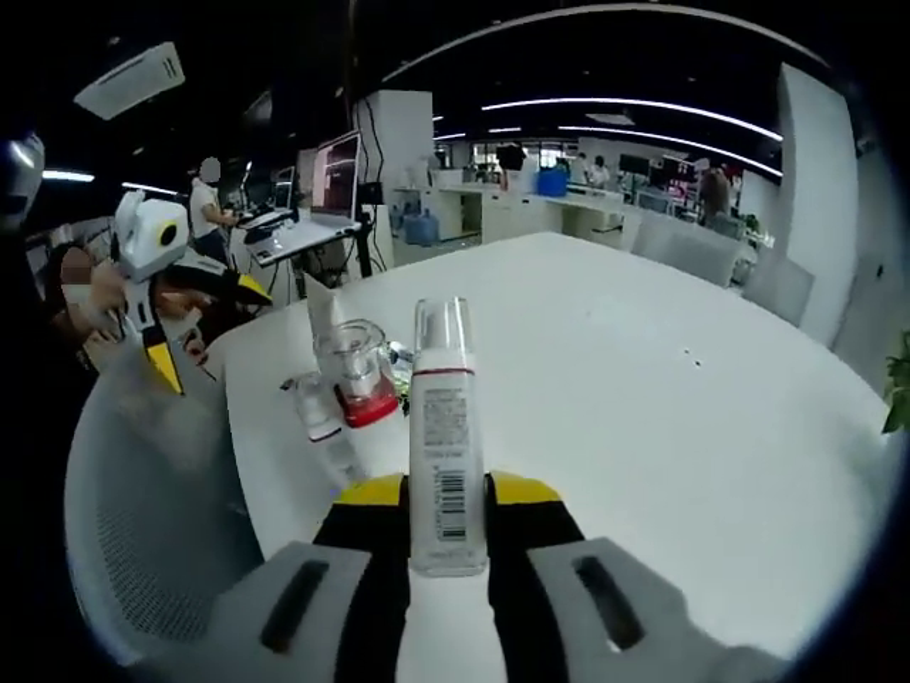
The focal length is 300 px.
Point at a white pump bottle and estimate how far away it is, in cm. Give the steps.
Position in the image: (444, 427)
Edges: (410, 437), (480, 436)
Span in pixels = √((480 − 410)² + (437 − 436)²) = 70 px
Actual span ≈ 2.6 cm
Depth = focal length × actual span ÷ span in pixels = 300 × 2.6 ÷ 70 = 11.1 cm
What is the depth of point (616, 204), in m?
2.546
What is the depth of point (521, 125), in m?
4.728
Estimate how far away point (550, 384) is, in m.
0.358
